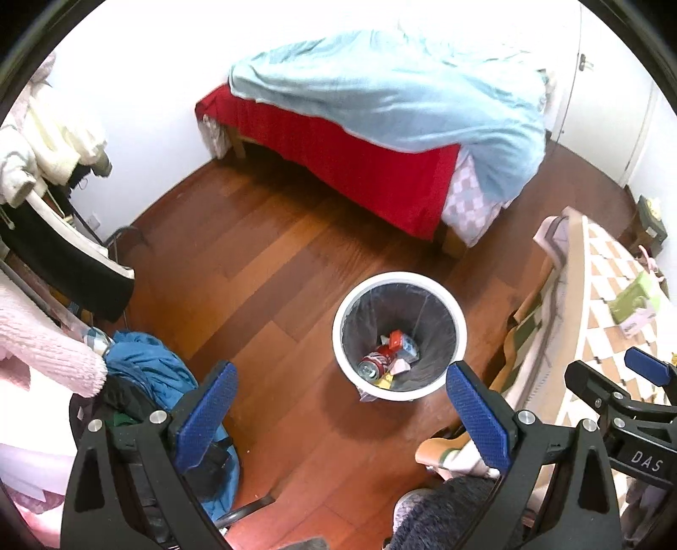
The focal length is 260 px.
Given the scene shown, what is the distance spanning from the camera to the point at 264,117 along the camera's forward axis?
88.8 cm

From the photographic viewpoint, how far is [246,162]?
134.3 cm

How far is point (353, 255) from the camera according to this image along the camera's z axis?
2.966 feet

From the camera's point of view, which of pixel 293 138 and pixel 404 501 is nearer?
pixel 404 501

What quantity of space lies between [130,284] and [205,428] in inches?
28.16

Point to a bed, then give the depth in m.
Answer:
(381, 114), 0.548 m

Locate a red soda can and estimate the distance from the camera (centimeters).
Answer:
(375,361), 56.3 centimeters

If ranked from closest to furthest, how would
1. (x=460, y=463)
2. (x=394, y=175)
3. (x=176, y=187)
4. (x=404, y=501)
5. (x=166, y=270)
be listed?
(x=460, y=463) → (x=404, y=501) → (x=394, y=175) → (x=166, y=270) → (x=176, y=187)

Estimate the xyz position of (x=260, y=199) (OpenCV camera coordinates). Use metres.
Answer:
(-0.376, -0.414, 1.133)

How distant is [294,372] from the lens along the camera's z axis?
70.1 centimetres

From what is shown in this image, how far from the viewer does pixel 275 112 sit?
82.9cm

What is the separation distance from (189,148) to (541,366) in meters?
1.758

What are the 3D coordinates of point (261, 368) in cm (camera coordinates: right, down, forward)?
(-23.4, 24.0, 71.2)

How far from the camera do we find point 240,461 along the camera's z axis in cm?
56.3

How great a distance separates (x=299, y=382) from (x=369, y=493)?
0.368 metres

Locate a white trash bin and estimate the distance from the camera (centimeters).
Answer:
[459,338], 43.4 centimeters

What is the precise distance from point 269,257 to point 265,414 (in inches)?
21.81

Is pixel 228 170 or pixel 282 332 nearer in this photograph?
pixel 282 332

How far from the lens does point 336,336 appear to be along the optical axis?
46.3cm

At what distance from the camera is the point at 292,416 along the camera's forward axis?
2.076ft
